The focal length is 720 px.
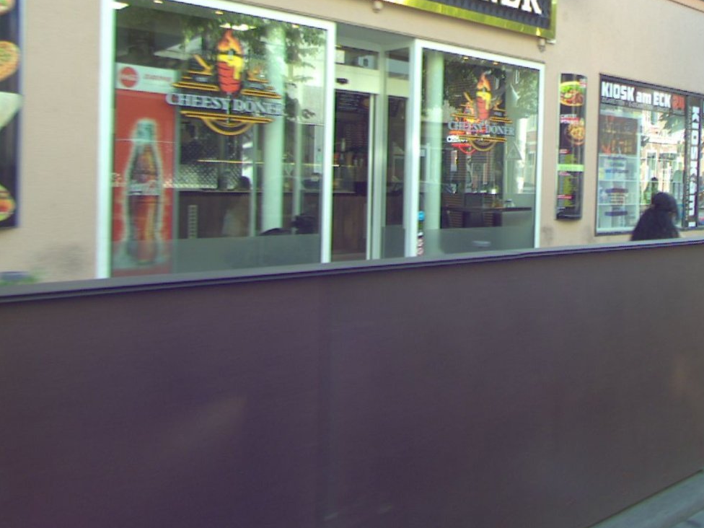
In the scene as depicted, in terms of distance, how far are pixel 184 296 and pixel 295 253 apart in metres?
1.23

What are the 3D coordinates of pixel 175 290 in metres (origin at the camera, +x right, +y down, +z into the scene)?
(-1.55, 0.21, 6.54)

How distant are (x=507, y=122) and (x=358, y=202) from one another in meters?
2.77

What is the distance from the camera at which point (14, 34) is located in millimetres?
5434

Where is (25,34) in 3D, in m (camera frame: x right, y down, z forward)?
(-2.48, -1.69, 5.51)

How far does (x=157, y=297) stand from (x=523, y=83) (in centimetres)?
575

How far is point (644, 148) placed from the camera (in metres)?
11.0

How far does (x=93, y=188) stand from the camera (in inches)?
237

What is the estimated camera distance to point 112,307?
20.4 feet

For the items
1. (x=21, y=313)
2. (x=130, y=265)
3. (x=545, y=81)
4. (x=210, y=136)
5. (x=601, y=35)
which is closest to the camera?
(x=21, y=313)

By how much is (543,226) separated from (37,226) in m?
6.28

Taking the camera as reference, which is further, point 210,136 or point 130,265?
point 210,136

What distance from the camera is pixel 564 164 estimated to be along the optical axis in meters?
9.57

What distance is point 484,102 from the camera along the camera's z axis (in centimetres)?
860

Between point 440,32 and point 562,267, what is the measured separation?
3699 millimetres

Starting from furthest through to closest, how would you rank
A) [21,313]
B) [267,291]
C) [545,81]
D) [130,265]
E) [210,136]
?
[210,136] → [545,81] → [267,291] → [130,265] → [21,313]

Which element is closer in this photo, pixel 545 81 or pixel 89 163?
pixel 89 163

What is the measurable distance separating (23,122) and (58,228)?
2.75 ft

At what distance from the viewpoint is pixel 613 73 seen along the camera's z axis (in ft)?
33.2

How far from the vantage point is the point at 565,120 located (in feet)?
31.2

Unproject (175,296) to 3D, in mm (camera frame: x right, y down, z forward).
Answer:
(-1551, 267, 6542)

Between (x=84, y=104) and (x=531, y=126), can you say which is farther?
(x=531, y=126)

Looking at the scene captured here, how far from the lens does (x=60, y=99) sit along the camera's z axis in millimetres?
5762
